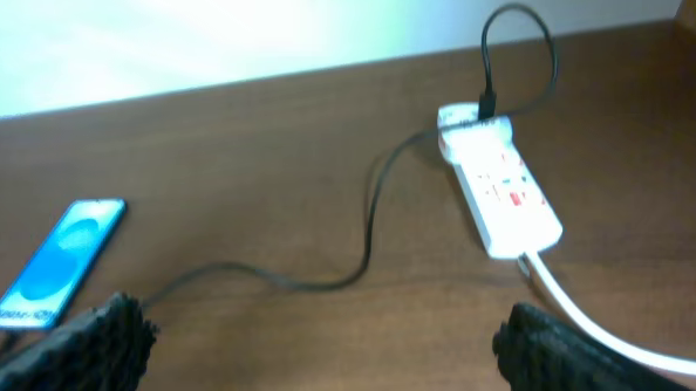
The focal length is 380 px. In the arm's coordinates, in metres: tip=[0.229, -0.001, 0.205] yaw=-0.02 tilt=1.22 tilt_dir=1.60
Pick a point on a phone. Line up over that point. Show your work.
Phone: at (34, 301)
Spot straight below the gripper: below the picture
Offset right in the picture ≈ -0.313 m
Offset up in the picture ≈ 0.130 m
Picture right, in the arm's axes = (cos(yaw), sin(yaw)) = (cos(-0.02), sin(-0.02)) = (1.000, -0.020)
Picture up, in the arm's axes = (-sin(yaw), cos(yaw)) = (0.020, 1.000)
Move = offset right · picture right + offset up · picture up = -0.313 · (1.000, -0.020) + 0.130 · (0.020, 1.000) = (-0.310, 0.136) m
New position = tip + move = (0.229, -0.001) + (-0.310, 0.136) = (-0.081, 0.135) m
Distance to move = √((-0.310)² + 0.136²) = 0.339 m
Lined up to begin with (within 0.02 m)? 0.339 ≥ 0.02, so no
